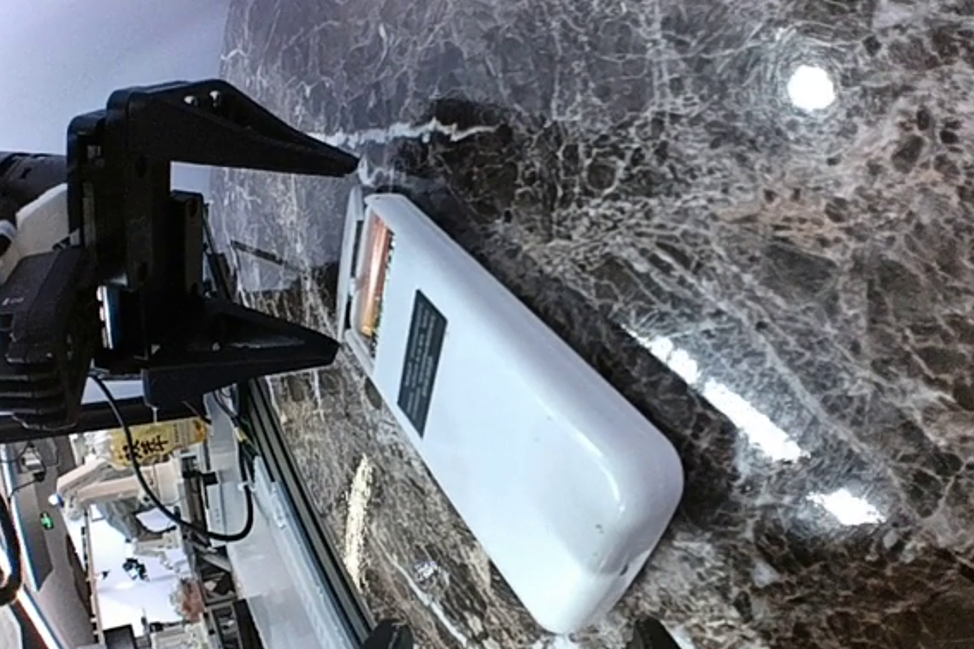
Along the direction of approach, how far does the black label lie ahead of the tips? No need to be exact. 7 cm
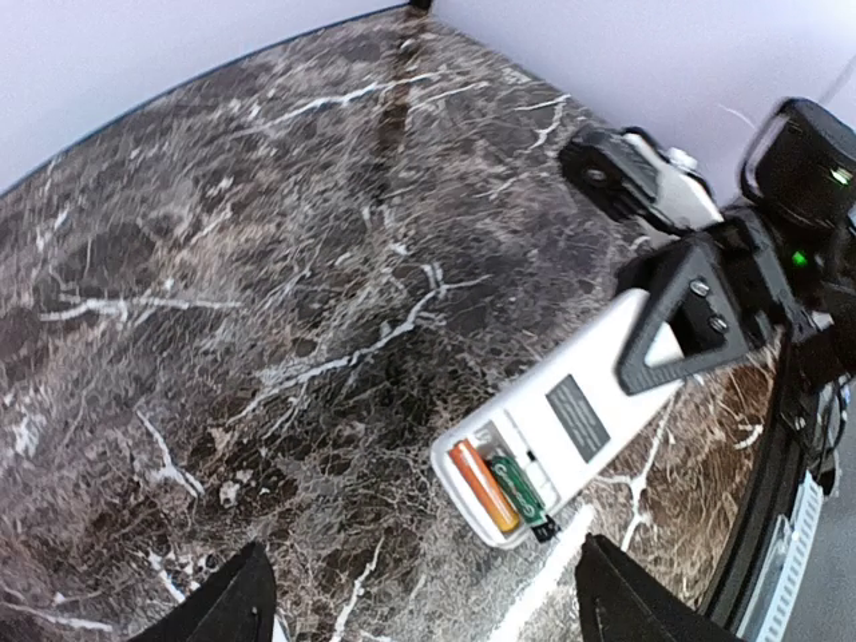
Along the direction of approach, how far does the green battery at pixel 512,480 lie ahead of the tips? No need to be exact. 7 cm
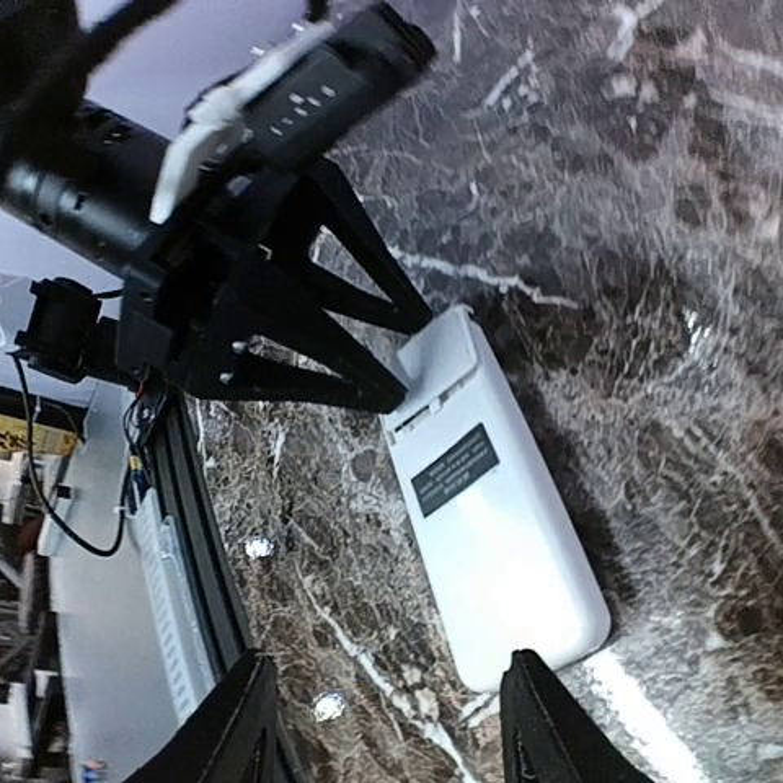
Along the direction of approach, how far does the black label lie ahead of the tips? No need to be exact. 10 cm
